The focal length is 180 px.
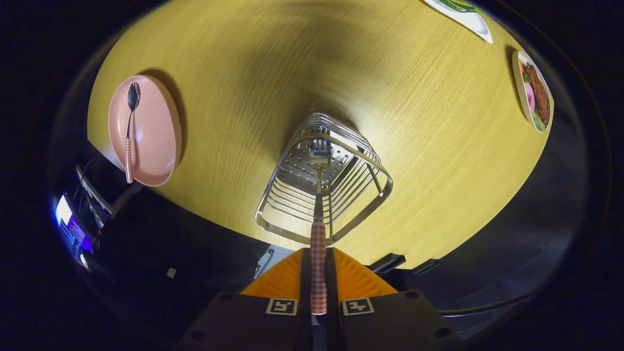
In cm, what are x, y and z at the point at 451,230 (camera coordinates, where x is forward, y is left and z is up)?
(29.1, -29.4, -13.3)

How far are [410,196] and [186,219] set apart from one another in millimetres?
420

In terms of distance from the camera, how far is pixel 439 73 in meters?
0.144

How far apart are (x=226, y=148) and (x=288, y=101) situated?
4.29 inches

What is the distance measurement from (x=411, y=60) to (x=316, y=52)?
10.7cm

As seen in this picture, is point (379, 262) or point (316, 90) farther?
point (379, 262)

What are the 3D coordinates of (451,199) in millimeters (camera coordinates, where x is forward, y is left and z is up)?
(246, -237, -46)

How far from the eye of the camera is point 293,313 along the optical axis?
54 mm

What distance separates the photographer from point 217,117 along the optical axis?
0.663 feet

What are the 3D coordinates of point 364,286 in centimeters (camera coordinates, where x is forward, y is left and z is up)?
(7.9, -2.8, -6.9)

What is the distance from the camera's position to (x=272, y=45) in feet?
0.488

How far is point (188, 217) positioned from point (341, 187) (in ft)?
1.043

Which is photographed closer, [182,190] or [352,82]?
[352,82]

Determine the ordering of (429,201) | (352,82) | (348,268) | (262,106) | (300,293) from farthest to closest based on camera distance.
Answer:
(429,201) → (262,106) → (352,82) → (348,268) → (300,293)

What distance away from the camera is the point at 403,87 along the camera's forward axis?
165 mm

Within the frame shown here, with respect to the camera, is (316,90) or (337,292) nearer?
(337,292)

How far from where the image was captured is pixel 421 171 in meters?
0.223

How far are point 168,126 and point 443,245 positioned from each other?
60.1 cm

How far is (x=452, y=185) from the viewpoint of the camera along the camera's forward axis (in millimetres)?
230

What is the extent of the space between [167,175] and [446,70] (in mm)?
440

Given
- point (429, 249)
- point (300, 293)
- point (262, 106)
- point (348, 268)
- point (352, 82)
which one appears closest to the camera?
point (300, 293)

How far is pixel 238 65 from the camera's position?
0.163 m

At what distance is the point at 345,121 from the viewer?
19.7 cm
